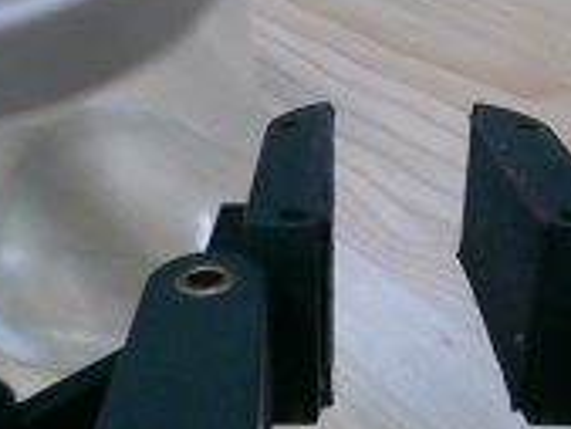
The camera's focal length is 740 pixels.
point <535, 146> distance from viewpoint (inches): 3.6
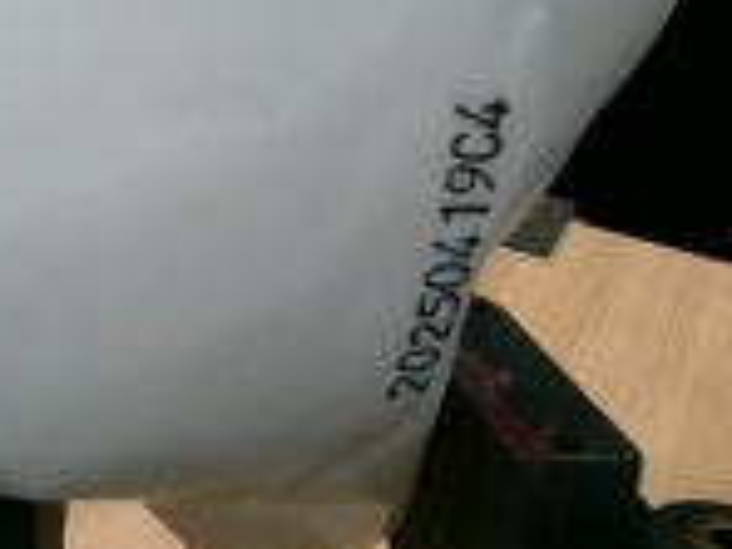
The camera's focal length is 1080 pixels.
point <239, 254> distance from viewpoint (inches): 2.4
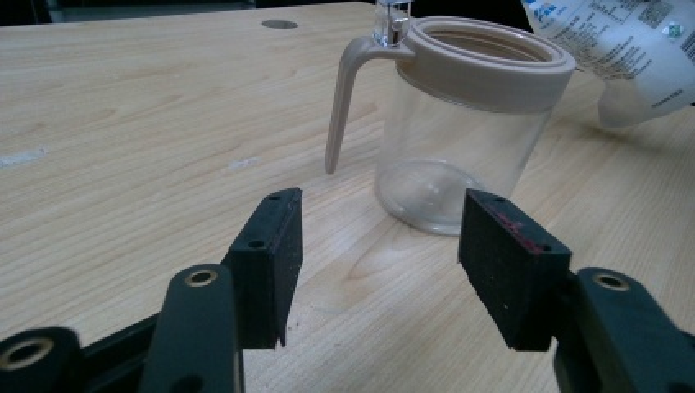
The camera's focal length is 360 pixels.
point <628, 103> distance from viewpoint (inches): 11.2
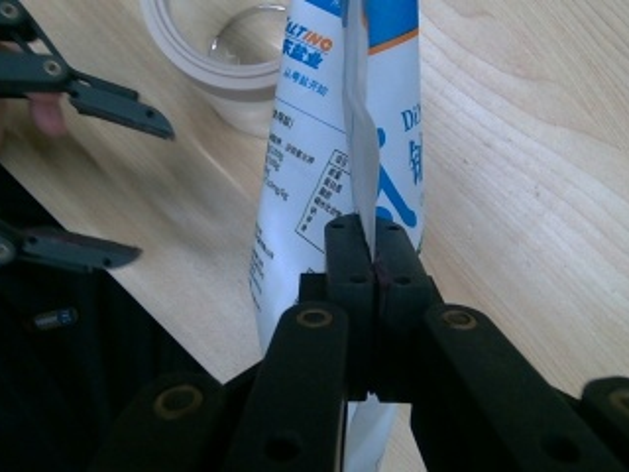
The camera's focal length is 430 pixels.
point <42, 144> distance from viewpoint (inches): 10.1
